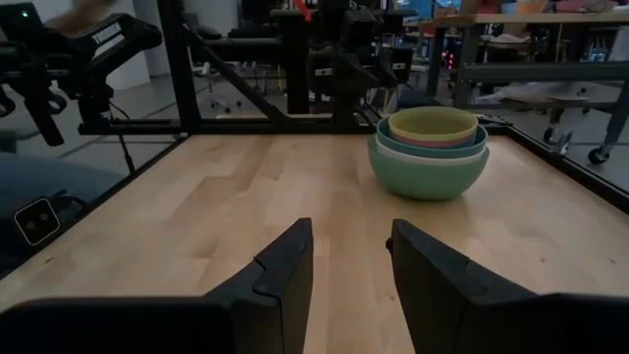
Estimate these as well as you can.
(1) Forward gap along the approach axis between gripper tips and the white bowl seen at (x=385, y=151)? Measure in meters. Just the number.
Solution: 0.323
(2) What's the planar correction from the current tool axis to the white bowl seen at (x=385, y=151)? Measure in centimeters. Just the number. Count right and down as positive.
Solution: (8.2, 6.3)
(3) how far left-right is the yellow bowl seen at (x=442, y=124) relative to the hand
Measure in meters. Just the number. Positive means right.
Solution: 0.176
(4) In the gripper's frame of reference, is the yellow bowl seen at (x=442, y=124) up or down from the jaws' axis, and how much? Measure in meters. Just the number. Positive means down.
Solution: 0.036
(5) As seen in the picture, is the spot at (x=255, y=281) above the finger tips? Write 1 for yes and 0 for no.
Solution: 0
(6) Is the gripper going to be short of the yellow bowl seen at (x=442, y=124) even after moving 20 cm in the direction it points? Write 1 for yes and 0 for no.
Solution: 1
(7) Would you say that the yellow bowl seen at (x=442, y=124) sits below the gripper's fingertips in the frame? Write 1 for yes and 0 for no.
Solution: 0
